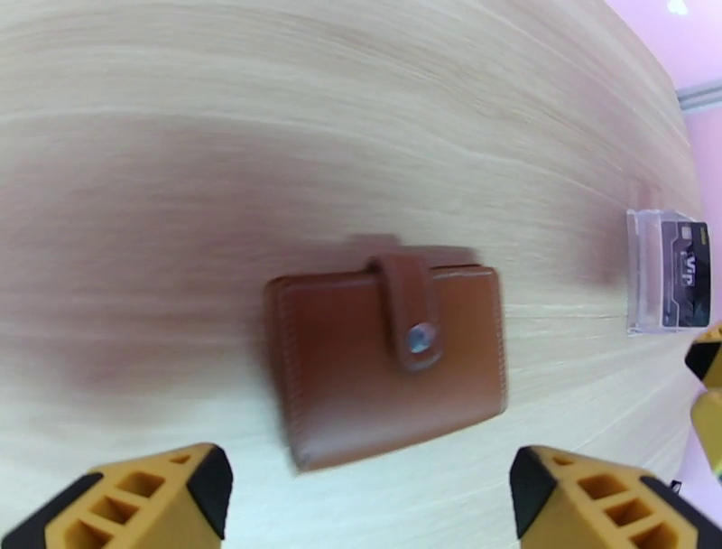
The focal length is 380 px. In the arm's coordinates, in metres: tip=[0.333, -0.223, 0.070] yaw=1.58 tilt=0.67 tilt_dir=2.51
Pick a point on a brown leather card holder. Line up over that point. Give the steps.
Brown leather card holder: at (387, 353)
Where the gripper would land: (322, 423)
Gap right in the picture ~ 0.026 m
Gap up in the picture ~ 0.024 m
Picture right, in the arm's axes = (cos(yaw), sin(yaw)) = (cos(1.58), sin(1.58)) = (-0.009, 1.000)
Picture up, in the arm's axes = (-sin(yaw), cos(yaw)) = (-1.000, -0.009)
Move = gap right * picture right + gap up * picture up = 0.026 * (-0.009, 1.000) + 0.024 * (-1.000, -0.009) = (-0.024, 0.026) m
Goal = tip + move = (0.333, -0.223) + (-0.024, 0.026) = (0.309, -0.197) m
Length of the move = sqrt((-0.024)**2 + 0.026**2) = 0.035 m
Already lined up (within 0.02 m)? 0.035 >= 0.02, so no
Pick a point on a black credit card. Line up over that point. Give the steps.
Black credit card: at (685, 238)
Where the gripper would land: (322, 423)
Gap right in the picture ~ 0.320 m
Gap up in the picture ~ 0.094 m
Picture right, in the arm's axes = (cos(yaw), sin(yaw)) = (cos(1.58), sin(1.58)) = (-0.009, 1.000)
Picture up, in the arm's axes = (-sin(yaw), cos(yaw)) = (-1.000, -0.009)
Move = gap right * picture right + gap up * picture up = 0.320 * (-0.009, 1.000) + 0.094 * (-1.000, -0.009) = (-0.097, 0.319) m
Goal = tip + move = (0.333, -0.223) + (-0.097, 0.319) = (0.236, 0.096) m
Length of the move = sqrt((-0.097)**2 + 0.319**2) = 0.333 m
Already lined up (within 0.02 m)? 0.333 >= 0.02, so no
